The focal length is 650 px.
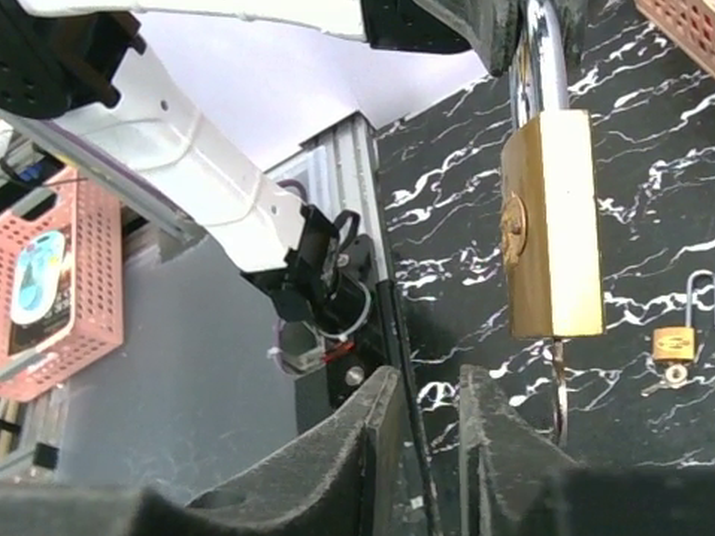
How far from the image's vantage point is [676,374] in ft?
1.47

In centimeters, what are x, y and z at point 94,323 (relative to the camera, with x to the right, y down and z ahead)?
(-33.0, 7.3, 88.7)

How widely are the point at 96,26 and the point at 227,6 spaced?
11.6cm

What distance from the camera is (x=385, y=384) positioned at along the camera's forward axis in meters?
0.13

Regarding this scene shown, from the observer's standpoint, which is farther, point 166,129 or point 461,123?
point 461,123

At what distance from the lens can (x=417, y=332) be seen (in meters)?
0.62

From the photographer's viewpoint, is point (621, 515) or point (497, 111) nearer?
point (621, 515)

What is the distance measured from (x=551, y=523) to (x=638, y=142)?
62.4cm

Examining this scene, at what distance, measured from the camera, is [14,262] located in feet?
3.54

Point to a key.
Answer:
(559, 390)

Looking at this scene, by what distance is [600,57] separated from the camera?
2.196 feet

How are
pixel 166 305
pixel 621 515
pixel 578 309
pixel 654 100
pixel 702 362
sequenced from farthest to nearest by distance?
1. pixel 166 305
2. pixel 654 100
3. pixel 702 362
4. pixel 578 309
5. pixel 621 515

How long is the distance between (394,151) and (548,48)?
674 mm

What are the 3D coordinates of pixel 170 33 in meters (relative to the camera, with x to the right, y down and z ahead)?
(-0.200, -0.257, 0.767)

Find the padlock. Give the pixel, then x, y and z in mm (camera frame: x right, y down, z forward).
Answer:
(551, 239), at (33, -5, 108)

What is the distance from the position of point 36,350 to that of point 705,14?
33.61 inches

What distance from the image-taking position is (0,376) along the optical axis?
0.91m

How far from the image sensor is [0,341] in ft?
3.17

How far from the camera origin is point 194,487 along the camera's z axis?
2.275 feet
